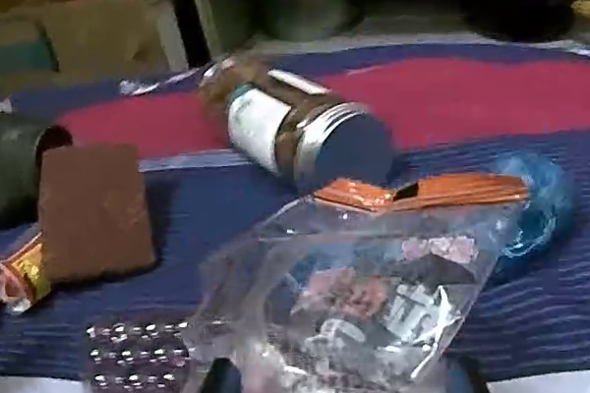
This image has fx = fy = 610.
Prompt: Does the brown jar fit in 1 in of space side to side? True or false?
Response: False

